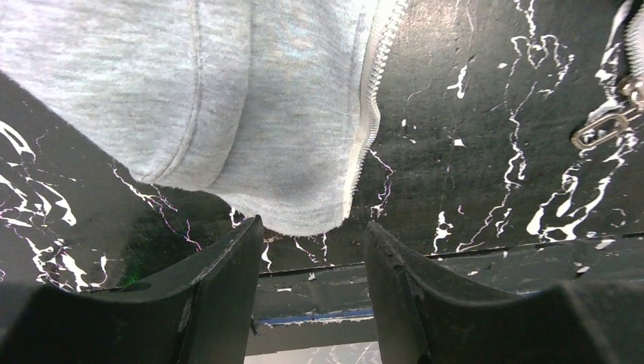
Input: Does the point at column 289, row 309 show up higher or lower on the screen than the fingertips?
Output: In the picture, the point at column 289, row 309 appears lower than the fingertips.
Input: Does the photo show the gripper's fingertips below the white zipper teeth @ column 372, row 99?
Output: Yes.
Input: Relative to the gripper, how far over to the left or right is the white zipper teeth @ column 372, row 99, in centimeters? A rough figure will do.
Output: Best guess: 3 centimeters right.
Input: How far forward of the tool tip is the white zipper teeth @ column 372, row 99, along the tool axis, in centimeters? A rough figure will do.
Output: 3 centimeters ahead.
